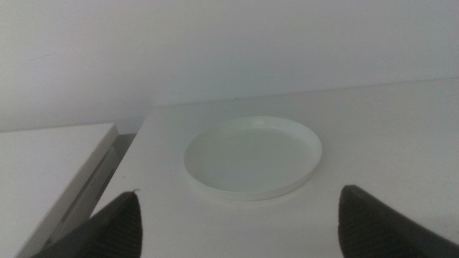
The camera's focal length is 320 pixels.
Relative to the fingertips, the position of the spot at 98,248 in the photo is lower.
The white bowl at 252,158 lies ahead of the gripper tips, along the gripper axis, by 30.3 centimeters.
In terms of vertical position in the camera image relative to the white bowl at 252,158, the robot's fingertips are further down.
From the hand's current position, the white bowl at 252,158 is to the right.
